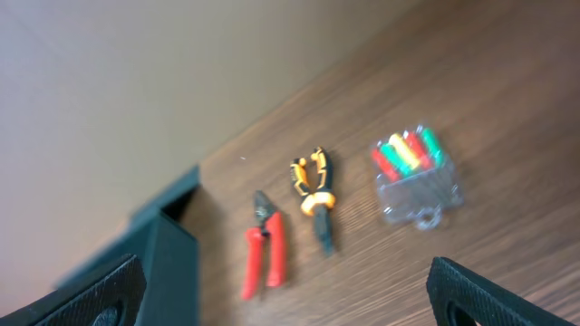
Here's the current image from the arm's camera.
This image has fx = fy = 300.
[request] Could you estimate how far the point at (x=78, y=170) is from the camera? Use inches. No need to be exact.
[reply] 24 inches
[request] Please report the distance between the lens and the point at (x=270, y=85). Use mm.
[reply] 602 millimetres
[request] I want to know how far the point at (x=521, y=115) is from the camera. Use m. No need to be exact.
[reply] 0.28 metres
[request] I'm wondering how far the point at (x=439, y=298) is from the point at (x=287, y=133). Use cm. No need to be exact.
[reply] 44 centimetres
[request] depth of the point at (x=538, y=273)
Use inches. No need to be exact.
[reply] 8 inches
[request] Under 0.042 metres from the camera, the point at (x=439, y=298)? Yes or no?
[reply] No
